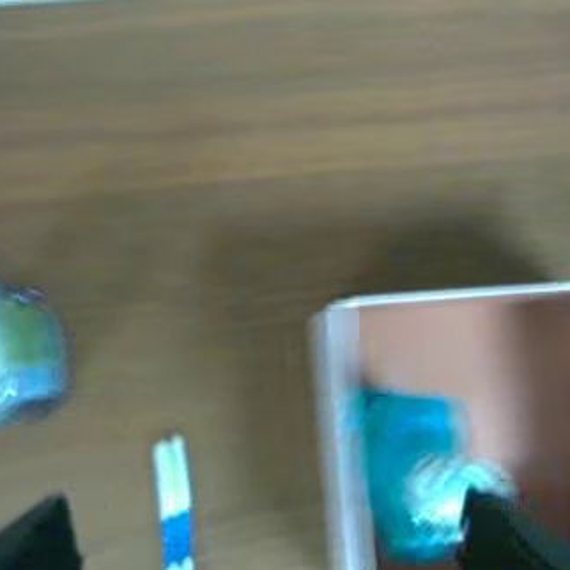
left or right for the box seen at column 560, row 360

Right.

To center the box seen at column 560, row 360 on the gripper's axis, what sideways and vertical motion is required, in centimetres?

20.3 centimeters to the right; 13.4 centimeters down.

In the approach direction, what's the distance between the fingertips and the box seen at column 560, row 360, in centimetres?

Around 28.5 centimeters.

